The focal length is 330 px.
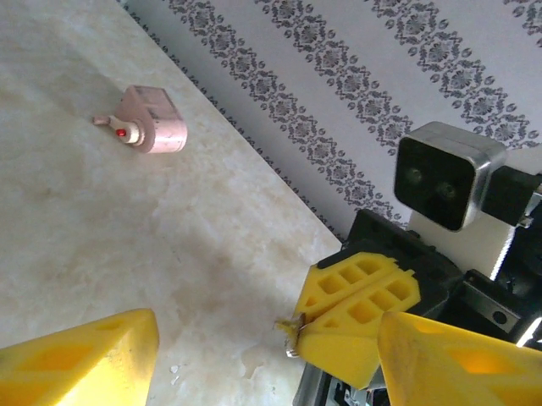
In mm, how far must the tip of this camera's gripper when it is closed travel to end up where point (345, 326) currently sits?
61

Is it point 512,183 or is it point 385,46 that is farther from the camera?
point 385,46

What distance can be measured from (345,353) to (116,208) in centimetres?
31.9

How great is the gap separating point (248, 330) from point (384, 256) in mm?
277

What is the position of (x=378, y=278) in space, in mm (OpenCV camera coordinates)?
(55, 36, 162)

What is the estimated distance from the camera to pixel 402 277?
0.16 meters

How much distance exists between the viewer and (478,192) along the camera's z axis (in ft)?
0.48

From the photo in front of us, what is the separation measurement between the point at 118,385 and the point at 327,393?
413mm

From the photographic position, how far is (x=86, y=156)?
39.0 cm

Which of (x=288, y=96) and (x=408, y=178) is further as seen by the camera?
(x=288, y=96)

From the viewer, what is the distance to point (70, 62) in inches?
17.95

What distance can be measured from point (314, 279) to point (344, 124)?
1.781ft

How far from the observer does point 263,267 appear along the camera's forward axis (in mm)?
489

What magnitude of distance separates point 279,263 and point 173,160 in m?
0.22

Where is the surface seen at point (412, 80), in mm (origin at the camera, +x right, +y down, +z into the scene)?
(258, -219, 579)

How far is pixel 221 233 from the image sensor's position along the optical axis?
0.47 metres

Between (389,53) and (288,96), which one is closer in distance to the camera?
(389,53)

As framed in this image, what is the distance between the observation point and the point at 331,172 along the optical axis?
705 millimetres

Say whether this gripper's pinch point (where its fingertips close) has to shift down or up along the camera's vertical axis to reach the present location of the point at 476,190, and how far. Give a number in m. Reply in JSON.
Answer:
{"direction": "up", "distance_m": 0.041}

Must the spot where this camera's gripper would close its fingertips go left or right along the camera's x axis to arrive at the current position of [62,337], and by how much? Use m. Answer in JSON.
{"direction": "left", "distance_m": 0.046}

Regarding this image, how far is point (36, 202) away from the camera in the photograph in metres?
0.32

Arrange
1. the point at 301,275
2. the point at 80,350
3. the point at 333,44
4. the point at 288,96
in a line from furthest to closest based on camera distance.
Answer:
the point at 288,96 > the point at 333,44 > the point at 301,275 > the point at 80,350

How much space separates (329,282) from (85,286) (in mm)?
250

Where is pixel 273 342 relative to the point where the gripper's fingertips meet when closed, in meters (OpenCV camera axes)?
(0.010, 0.139, 0.329)

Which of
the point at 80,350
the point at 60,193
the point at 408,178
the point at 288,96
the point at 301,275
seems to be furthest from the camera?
the point at 288,96

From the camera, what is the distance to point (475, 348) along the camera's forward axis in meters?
0.07

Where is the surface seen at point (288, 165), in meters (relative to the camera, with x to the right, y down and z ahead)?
(0.050, -0.089, 0.732)
